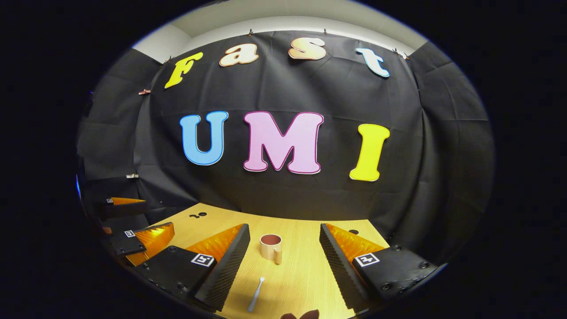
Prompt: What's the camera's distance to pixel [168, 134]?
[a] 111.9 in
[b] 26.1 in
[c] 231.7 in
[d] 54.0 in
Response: [b] 26.1 in

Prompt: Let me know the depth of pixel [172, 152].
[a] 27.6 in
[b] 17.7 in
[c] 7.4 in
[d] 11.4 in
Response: [a] 27.6 in

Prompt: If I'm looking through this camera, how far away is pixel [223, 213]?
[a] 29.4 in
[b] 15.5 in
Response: [a] 29.4 in

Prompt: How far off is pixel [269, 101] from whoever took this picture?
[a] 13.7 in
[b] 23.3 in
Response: [b] 23.3 in

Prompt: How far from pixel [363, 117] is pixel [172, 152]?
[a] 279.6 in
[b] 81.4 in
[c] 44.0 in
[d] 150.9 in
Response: [c] 44.0 in

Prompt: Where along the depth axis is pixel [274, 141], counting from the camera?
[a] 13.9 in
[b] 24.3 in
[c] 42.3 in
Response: [b] 24.3 in

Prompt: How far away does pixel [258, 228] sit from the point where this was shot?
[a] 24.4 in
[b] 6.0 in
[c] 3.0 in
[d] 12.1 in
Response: [a] 24.4 in

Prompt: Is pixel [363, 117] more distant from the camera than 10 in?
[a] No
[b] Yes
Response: [b] Yes

